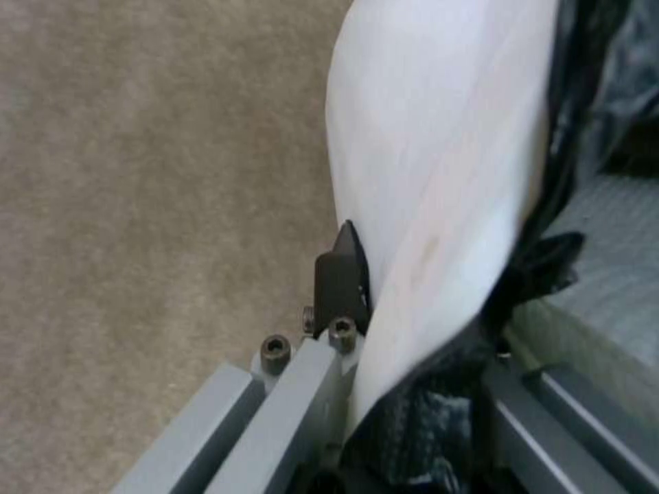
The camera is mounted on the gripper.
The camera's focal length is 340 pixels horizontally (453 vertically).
Which is nearer to the camera, would you say: the point at column 154, row 146 or the point at column 559, row 455? Use a full sentence.
Of the point at column 154, row 146 and the point at column 559, row 455, nearest the camera position is the point at column 559, row 455.
Which is nearer to the camera, would you say: the point at column 78, row 163 or the point at column 356, row 202? Use a full sentence.
Of the point at column 78, row 163 and the point at column 356, row 202, nearest the camera position is the point at column 356, row 202.
Less than 70 cm from the camera: is that where the point at column 145, row 27 is?
yes
Let me know the depth of the point at column 52, row 377. [centimetres] Round it. Use a full sentence.
The z-distance from the camera to the point at column 52, row 377 is 29 cm.
What depth does the camera see the point at column 161, row 371 at? [centimetres] Round it. Use a full sentence.
The z-distance from the camera to the point at column 161, row 371 is 31 cm.
If you stretched a string from the point at column 161, row 371 straight to the point at column 154, row 146, how long would it be? [centimetres] Round it. Use a full sentence.
The 3D distance between the point at column 161, row 371 and the point at column 154, row 146 comes to 16 cm.
What's the 3D distance the point at column 356, row 202 to the point at column 559, row 455? [centimetres] Round it. Use a full sentence.
Measured in 3D, the distance from the point at column 356, row 202 to the point at column 559, row 455 is 9 cm.
